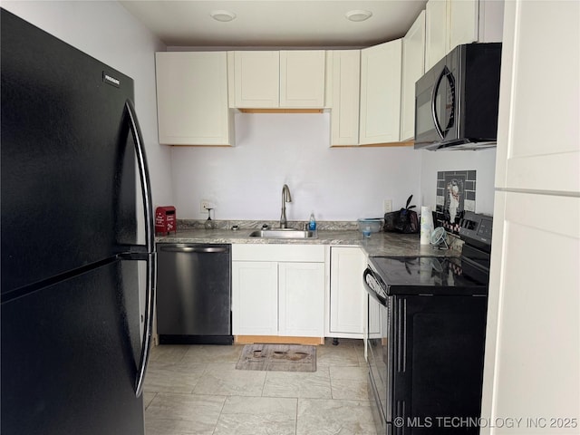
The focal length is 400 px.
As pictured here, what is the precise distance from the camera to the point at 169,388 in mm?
2459

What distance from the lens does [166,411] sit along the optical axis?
2.21 metres

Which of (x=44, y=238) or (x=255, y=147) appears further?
(x=255, y=147)

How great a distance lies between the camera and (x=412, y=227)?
315cm

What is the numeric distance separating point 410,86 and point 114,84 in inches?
79.3

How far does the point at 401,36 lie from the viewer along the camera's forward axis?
120 inches

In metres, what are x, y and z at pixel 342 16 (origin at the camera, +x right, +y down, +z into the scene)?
(0.35, -1.36, 2.68)

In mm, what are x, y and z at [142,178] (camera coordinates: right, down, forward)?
(-433, -113, 1164)

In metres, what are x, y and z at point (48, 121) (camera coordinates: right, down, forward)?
(-0.52, -0.20, 0.85)

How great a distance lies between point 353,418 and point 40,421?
1708 millimetres

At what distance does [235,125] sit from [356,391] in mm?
2249

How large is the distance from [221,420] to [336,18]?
2614mm

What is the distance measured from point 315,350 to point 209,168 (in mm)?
1744

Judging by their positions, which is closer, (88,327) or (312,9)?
(88,327)

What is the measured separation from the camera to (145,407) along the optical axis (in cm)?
226

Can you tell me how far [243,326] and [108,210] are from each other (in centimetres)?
211

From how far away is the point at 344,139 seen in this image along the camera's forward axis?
308 cm

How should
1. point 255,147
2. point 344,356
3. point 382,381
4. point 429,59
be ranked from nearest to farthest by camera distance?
point 382,381, point 429,59, point 344,356, point 255,147

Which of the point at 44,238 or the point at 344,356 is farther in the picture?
the point at 344,356

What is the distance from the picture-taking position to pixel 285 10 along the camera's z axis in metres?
2.58

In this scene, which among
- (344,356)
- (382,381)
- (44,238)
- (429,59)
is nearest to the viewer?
(44,238)

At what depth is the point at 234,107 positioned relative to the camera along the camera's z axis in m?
3.07

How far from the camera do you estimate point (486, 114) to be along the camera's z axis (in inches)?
61.1
